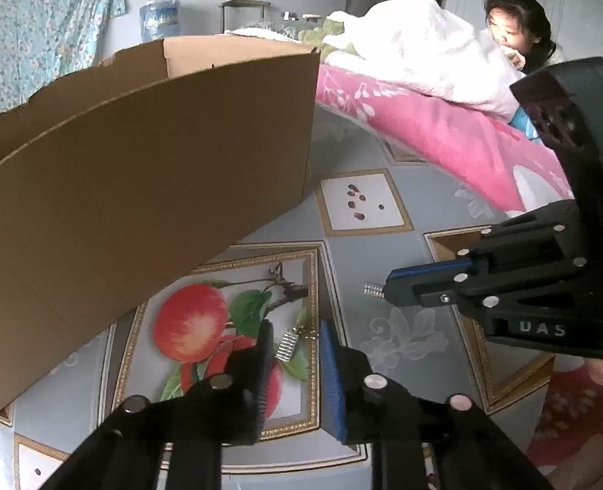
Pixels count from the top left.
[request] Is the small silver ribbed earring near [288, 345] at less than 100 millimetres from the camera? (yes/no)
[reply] no
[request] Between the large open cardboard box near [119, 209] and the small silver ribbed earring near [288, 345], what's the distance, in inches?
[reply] My estimate is 4.1 inches.
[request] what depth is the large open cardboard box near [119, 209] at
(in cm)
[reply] 9.9 centimetres.
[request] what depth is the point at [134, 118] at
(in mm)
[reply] Somewhere near 81 millimetres.
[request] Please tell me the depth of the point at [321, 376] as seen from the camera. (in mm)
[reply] The camera is 129 millimetres from the point at [321, 376].
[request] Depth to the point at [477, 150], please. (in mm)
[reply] Its depth is about 260 millimetres.
